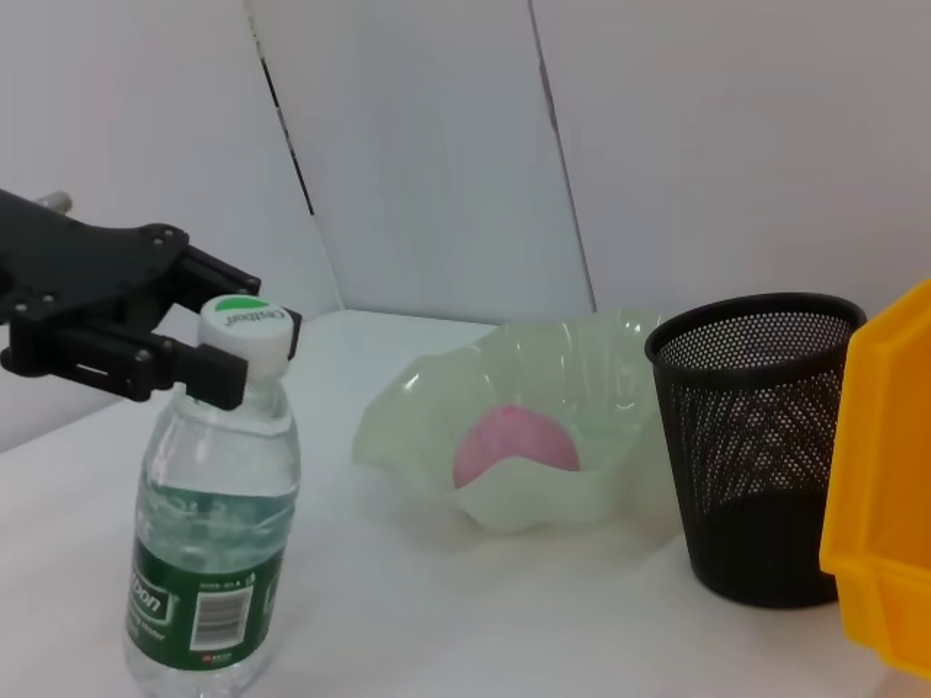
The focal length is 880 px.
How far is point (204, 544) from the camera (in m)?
0.332
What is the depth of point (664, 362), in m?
0.341
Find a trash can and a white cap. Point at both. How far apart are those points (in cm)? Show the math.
Trash can: pixel (748, 370), depth ~ 31.7 cm
White cap: pixel (243, 326), depth ~ 33.3 cm
Difference across the image ~ 18.6 cm
Depth difference = 33.3 - 31.7 = 1.6 cm
Straight-line distance = sqrt(difference across the image**2 + depth difference**2) = sqrt(18.6**2 + 1.6**2) = 18.7 cm
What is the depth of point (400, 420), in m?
0.512
